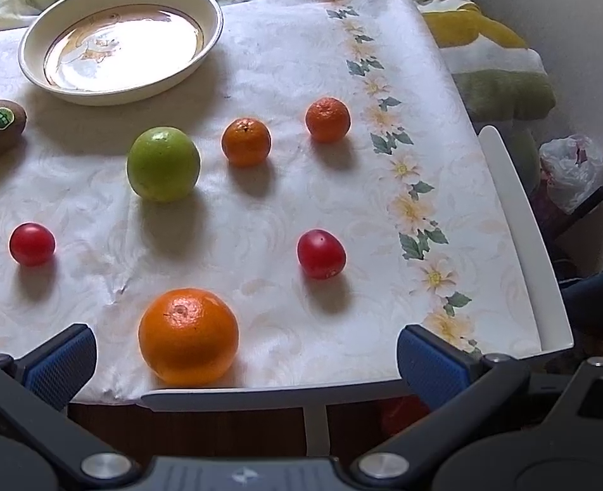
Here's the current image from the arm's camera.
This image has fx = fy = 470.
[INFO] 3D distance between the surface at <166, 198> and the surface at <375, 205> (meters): 0.153
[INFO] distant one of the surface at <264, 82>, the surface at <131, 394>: surface at <264, 82>
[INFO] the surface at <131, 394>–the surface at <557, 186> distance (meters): 0.795
